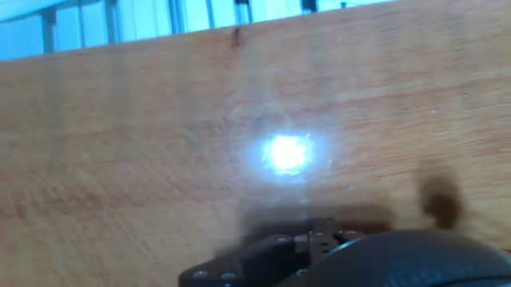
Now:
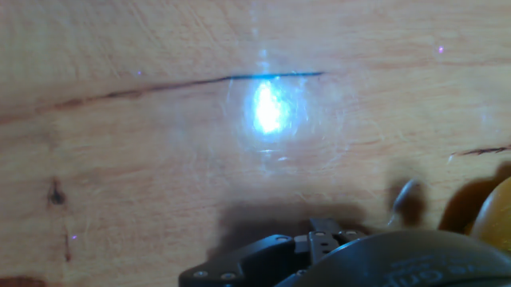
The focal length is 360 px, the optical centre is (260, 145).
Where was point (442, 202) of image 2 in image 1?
out of view
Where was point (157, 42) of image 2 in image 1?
[147, 253]
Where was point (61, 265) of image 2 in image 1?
out of view
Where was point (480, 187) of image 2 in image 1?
out of view
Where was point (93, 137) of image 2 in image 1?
out of view
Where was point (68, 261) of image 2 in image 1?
out of view
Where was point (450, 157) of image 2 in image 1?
out of view
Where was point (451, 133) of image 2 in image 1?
out of view
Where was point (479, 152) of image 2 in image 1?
out of view
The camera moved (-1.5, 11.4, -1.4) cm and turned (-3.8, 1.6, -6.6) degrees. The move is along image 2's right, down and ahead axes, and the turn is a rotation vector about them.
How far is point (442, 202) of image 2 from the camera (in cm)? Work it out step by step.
In image 1: out of view, so can't triangulate
Estimated depth ~ 24.4 cm
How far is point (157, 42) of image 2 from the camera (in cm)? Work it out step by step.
In image 1: (147, 253)
Lens distortion: small
Corrected for the turn = (147, 253) rotated by (3.8, -1.6, 6.6) degrees = (128, 214)
Disparity in y = 214 - 42 = 172 px
Pixels from centre = 214 - 145 = 69 px
Depth = (focal length * move down - pixels from centre * move ahead) / disparity = (360 * 11.4 - 69 * (-1.4)) / 172 = (4104 - (-96.6)) / 172 = 4200.6 / 172 = 24.4 cm
